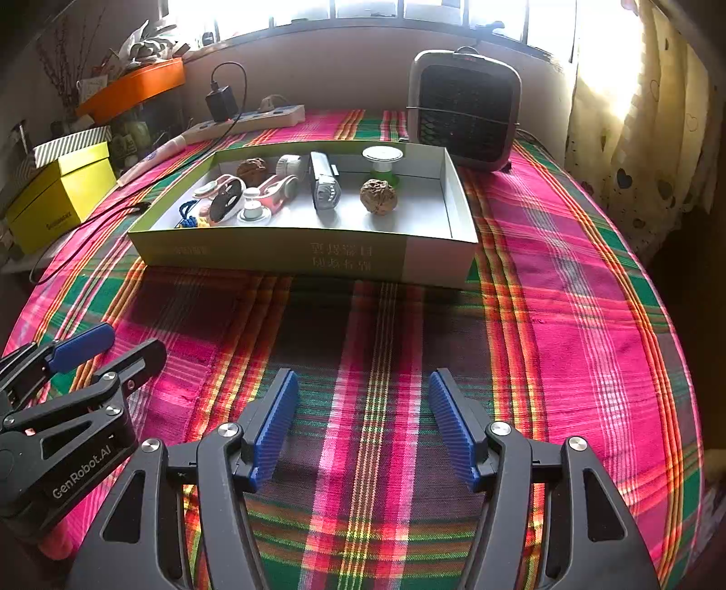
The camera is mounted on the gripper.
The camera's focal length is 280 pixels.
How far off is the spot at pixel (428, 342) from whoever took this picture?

138 millimeters

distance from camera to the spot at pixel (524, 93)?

401 millimeters

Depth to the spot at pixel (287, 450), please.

105 millimeters

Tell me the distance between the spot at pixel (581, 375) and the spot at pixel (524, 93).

621 millimeters

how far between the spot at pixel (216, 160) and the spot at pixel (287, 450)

288 millimeters

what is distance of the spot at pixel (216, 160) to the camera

245 millimeters

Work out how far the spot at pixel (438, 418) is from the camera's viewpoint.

103 millimeters

